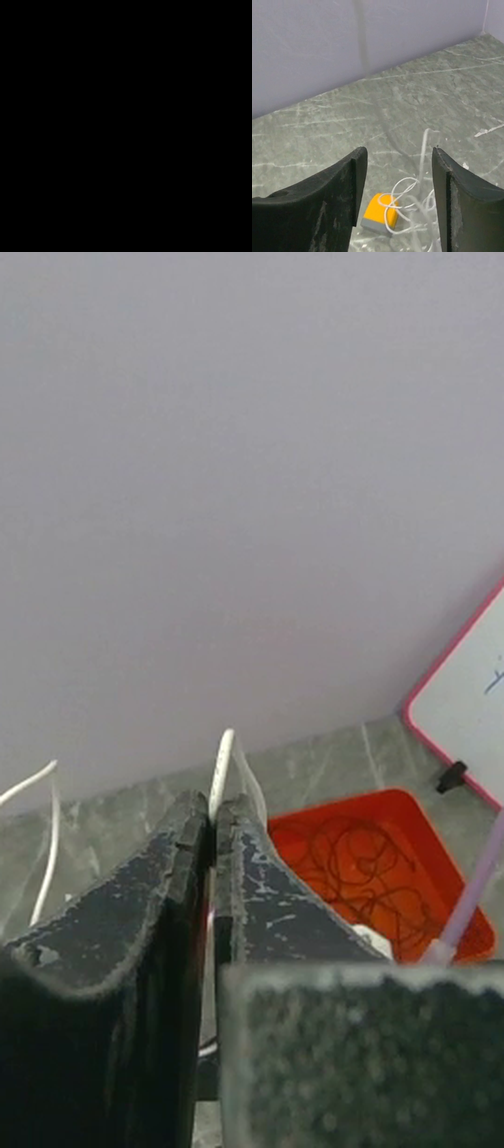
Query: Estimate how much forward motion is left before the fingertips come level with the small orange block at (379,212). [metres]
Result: About 0.029 metres, forward only.
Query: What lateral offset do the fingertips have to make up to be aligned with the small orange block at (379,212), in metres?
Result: Maybe 0.034 metres left.
